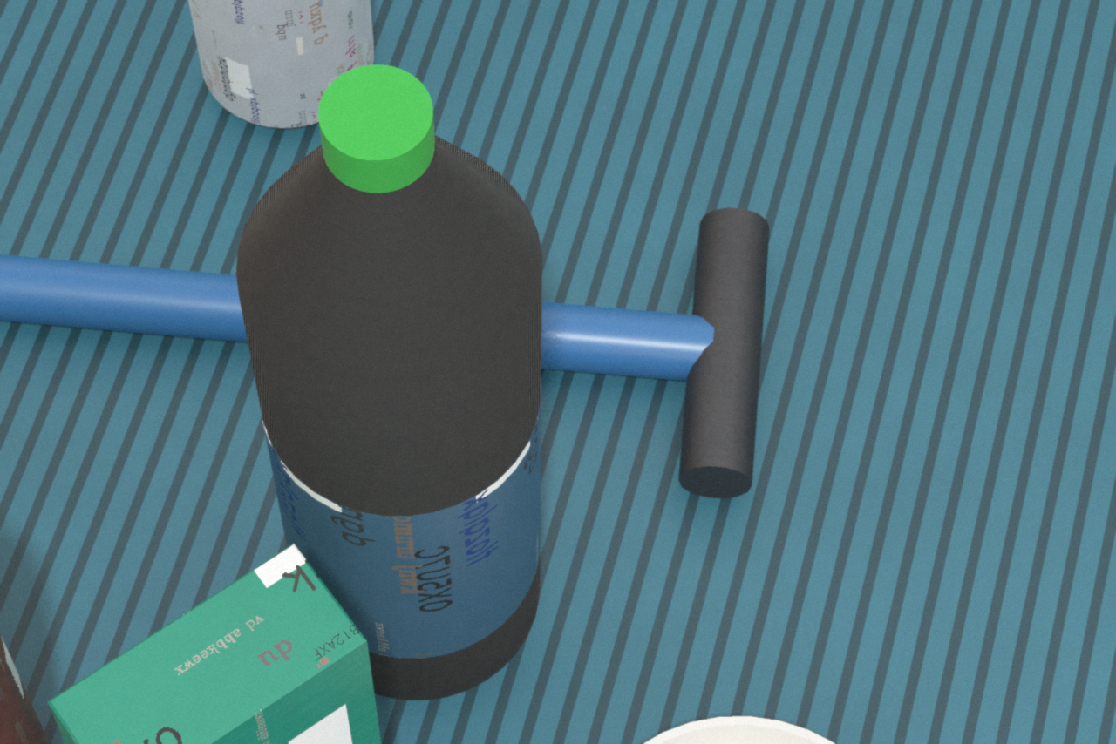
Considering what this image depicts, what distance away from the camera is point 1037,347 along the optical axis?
1031 millimetres

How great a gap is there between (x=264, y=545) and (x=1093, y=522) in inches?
12.01

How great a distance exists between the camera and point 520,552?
898 mm

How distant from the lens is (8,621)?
0.974m

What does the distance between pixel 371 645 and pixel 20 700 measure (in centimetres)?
12.9

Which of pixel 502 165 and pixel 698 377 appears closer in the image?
pixel 698 377

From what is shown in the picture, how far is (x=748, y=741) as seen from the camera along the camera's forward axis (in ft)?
3.029

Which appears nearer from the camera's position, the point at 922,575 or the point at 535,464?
the point at 535,464

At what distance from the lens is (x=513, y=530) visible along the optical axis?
2.872 ft

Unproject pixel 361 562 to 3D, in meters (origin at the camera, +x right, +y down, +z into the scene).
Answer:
(-0.062, 0.061, 0.859)

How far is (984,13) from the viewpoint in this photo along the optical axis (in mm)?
1104

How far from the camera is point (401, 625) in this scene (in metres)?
0.900

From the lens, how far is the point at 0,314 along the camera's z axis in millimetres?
1017

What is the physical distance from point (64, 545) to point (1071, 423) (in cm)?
37.7

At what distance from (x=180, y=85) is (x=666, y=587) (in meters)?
0.290

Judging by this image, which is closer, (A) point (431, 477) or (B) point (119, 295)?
(A) point (431, 477)

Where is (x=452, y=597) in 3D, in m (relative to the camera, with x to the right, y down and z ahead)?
(-0.035, 0.074, 0.886)
